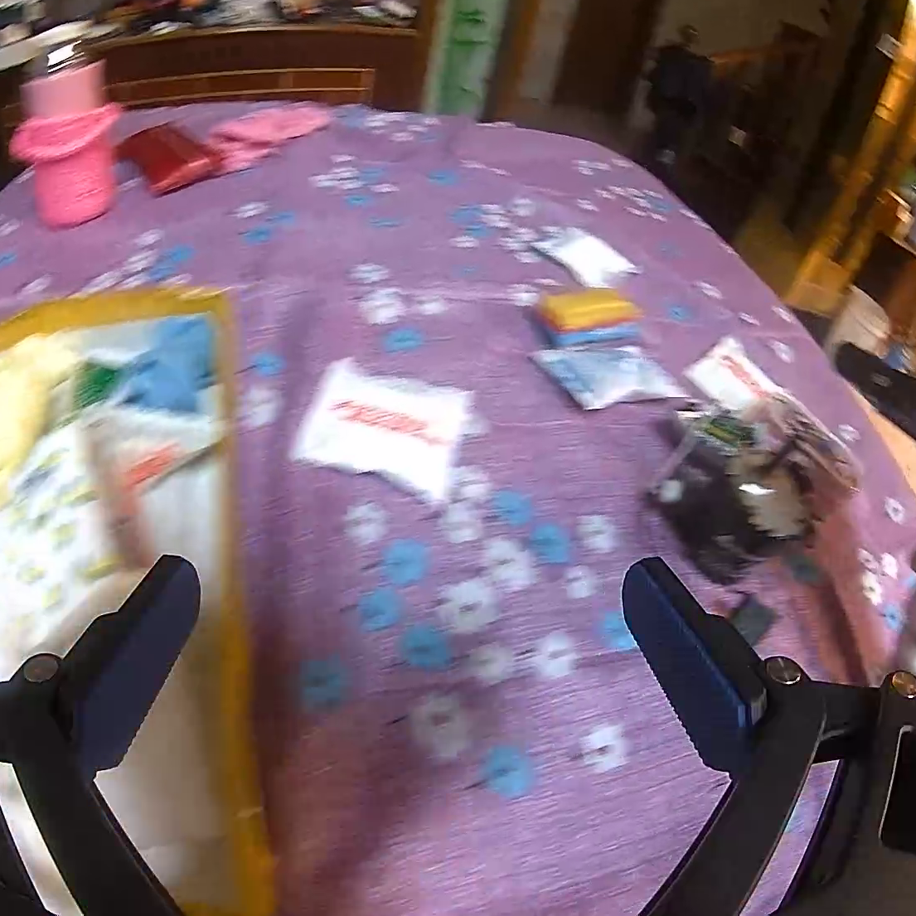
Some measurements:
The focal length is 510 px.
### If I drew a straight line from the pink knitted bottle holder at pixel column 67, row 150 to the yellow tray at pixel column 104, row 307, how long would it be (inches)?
About 8.0 inches

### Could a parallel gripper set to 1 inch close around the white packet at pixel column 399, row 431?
Nope

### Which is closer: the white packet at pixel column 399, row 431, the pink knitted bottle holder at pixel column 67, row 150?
The white packet

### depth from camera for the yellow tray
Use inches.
About 9.8 inches

